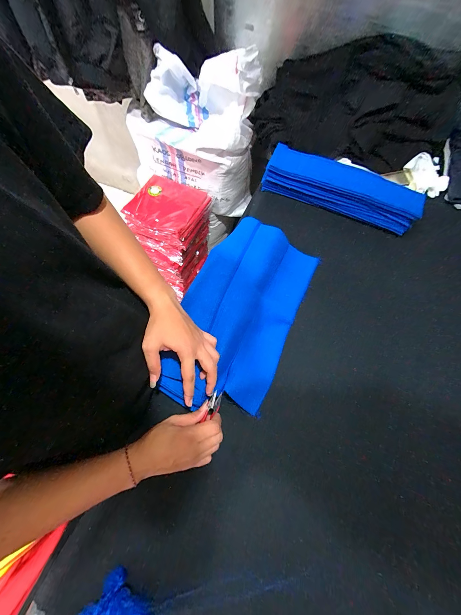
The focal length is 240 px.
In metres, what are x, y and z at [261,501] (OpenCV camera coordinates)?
(0.070, 0.435, 0.530)

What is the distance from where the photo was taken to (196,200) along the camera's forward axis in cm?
104.6

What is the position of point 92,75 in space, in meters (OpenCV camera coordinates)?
(-0.480, -0.810, 0.824)

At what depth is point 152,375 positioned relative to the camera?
1.287 feet

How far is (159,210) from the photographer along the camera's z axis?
1.02 meters

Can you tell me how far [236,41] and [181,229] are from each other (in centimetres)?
75.3

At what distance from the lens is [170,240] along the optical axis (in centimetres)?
98.9

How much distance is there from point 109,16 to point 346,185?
2.922 ft

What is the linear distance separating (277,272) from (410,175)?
527mm

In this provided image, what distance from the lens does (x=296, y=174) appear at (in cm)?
64.0

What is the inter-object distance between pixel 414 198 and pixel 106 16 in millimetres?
1053

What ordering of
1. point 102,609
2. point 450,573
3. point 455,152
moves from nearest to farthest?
point 102,609 → point 450,573 → point 455,152

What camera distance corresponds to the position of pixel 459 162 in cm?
68.2

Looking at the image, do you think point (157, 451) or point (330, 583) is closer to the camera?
point (157, 451)

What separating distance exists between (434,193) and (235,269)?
2.125 ft

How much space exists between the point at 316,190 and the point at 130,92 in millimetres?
839

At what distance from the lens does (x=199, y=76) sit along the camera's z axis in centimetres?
85.6

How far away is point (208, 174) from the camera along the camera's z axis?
3.224ft

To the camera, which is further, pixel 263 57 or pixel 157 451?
pixel 263 57

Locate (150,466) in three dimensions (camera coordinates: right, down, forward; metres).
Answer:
(-0.120, 0.238, 0.354)

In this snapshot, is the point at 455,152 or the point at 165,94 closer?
the point at 455,152

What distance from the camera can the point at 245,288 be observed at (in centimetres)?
70.7

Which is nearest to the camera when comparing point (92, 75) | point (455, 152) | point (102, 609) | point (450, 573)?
point (102, 609)
